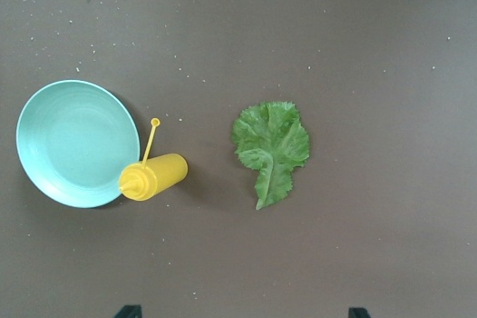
> Could you tell me whether the crinkled green lettuce leaf at pixel 270,149 would fit into a gap 6 inches wide? Return a boolean.
True
> Compare the depth of the crinkled green lettuce leaf at pixel 270,149 and the yellow squeeze bottle at pixel 156,178; which is closer to the camera? Use a full sentence.
For the crinkled green lettuce leaf at pixel 270,149 versus the yellow squeeze bottle at pixel 156,178, closer to the camera is the yellow squeeze bottle.
> How long would a straight line from the yellow squeeze bottle at pixel 156,178 to the mint-green plate at pixel 70,140 be? Use a full sentence.
distance from the yellow squeeze bottle at pixel 156,178 to the mint-green plate at pixel 70,140 is roughly 9.2 inches
